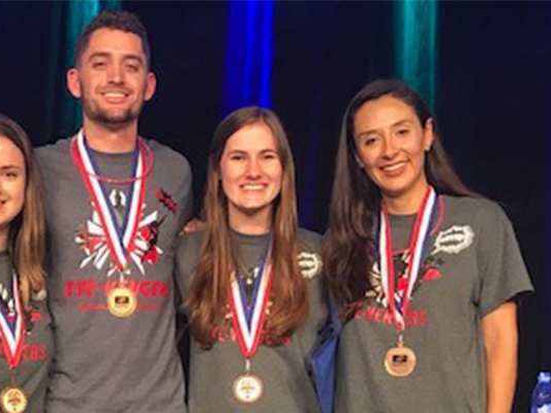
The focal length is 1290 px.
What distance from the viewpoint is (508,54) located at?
212 inches

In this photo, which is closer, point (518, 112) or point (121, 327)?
point (121, 327)

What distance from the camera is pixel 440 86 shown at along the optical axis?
5.35 m

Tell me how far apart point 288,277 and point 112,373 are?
569mm

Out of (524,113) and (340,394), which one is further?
(524,113)

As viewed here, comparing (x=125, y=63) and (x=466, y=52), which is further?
(x=466, y=52)

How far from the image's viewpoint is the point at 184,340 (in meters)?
4.21

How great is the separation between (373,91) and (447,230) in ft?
1.52

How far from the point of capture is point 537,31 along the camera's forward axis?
5392 millimetres

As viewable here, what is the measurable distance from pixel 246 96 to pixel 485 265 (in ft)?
6.29

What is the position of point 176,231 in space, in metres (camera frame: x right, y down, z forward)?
(-0.30, 0.08, 3.85)

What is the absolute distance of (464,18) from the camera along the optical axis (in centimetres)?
540

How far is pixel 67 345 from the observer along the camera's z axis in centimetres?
357

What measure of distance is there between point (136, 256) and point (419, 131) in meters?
0.89

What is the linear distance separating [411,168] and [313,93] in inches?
66.9

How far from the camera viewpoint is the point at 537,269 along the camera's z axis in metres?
5.37

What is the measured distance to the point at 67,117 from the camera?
17.3 ft

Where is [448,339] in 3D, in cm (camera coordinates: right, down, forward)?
(48, 37, 361)

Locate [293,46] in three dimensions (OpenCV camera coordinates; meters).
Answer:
(0.07, -0.66, 5.37)

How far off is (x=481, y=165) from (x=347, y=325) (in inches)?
73.8

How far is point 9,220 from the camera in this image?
11.5 ft
